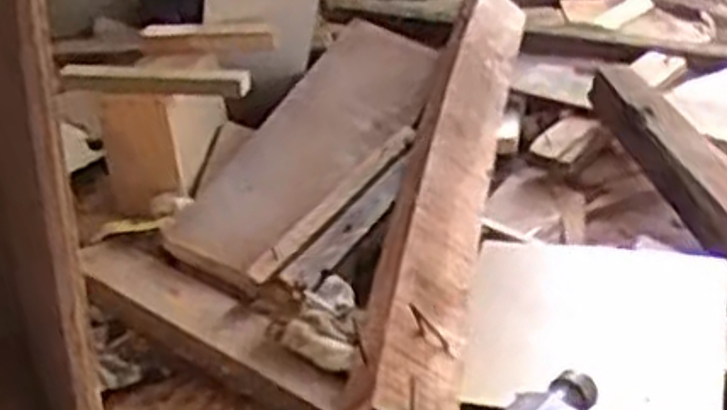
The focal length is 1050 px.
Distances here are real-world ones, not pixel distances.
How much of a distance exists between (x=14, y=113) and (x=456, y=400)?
0.394 meters

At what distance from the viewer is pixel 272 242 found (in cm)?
83.5

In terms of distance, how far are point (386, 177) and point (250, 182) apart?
118 mm

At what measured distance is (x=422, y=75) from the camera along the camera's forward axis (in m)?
1.076

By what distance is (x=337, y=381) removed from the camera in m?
0.738

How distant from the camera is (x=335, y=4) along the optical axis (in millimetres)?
1147

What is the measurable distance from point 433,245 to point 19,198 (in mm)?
348

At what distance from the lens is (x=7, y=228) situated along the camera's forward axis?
886 mm

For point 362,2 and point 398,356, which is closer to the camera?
point 398,356

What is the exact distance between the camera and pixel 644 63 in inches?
47.63

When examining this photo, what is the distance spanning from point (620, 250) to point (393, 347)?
0.299 m

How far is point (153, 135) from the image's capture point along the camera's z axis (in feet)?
3.088

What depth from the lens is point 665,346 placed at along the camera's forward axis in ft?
2.560

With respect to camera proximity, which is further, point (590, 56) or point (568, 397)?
point (590, 56)

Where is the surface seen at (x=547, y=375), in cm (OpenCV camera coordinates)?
(12.9, 11.8, 74.0)

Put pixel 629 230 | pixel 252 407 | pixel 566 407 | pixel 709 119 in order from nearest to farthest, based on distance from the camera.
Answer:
pixel 566 407
pixel 252 407
pixel 629 230
pixel 709 119

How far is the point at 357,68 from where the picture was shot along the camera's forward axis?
1.064m

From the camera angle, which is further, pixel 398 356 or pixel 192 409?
pixel 192 409

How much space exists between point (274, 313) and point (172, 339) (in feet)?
0.260

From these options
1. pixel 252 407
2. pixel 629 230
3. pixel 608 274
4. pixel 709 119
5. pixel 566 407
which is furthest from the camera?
pixel 709 119

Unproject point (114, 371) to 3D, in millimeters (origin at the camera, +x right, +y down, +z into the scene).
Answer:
(-182, 121, 766)

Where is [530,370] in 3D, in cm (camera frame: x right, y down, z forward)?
(11.7, 11.5, 74.2)

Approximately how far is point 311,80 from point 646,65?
0.416 meters
